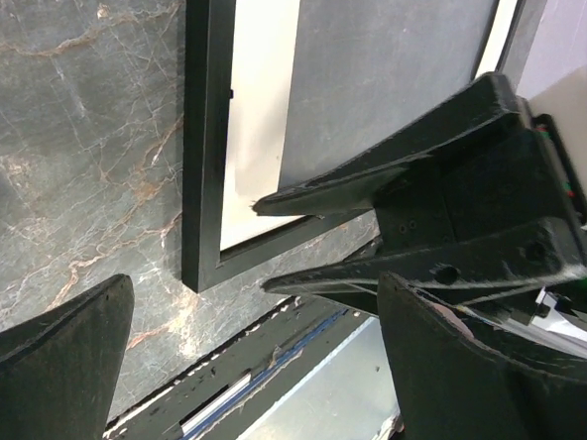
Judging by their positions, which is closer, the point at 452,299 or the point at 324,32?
the point at 452,299

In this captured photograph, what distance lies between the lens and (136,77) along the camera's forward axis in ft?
0.564

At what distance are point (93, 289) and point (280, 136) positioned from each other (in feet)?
0.541

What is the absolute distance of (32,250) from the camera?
0.163 meters

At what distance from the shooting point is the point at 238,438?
0.365 m

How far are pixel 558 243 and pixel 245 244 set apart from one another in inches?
6.29

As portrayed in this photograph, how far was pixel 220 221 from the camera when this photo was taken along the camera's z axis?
229 mm

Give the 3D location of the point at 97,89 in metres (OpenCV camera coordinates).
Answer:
(-0.076, -0.051, 0.161)

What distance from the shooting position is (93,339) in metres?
0.107

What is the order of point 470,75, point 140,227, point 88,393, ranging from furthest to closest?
1. point 470,75
2. point 140,227
3. point 88,393

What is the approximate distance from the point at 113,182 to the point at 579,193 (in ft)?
0.624

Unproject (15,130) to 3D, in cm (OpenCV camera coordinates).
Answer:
(-9.8, -3.2, 14.3)

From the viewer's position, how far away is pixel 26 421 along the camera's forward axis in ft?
0.246

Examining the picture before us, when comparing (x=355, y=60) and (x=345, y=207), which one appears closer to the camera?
(x=345, y=207)

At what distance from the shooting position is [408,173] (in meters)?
0.206

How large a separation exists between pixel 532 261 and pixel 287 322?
23.0cm

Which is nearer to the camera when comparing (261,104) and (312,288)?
(312,288)

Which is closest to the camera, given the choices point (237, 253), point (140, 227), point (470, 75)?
point (140, 227)

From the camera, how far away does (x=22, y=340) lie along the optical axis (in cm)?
8.2

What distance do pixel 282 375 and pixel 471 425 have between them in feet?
1.046

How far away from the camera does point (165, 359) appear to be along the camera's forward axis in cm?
25.3

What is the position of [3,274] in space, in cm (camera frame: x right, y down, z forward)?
(-11.3, 2.1, 15.7)

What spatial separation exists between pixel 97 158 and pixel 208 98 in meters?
0.056
